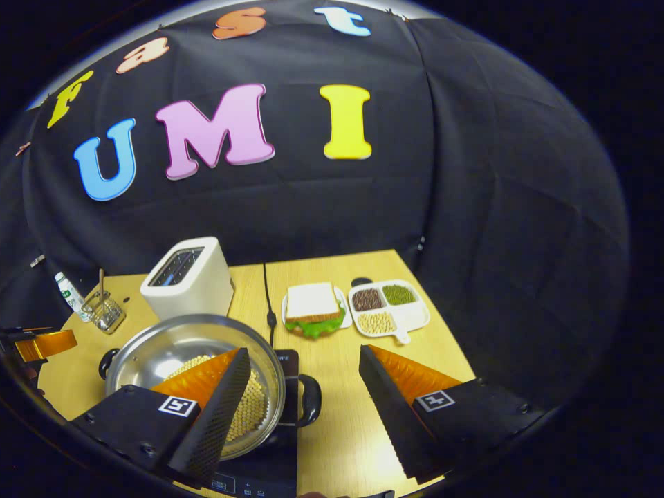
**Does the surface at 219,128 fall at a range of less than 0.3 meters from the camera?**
no

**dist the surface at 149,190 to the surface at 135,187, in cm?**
6.3 centimeters

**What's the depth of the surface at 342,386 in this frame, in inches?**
11.6 inches

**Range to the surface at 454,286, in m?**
0.808 meters

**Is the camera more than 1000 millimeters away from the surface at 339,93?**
no

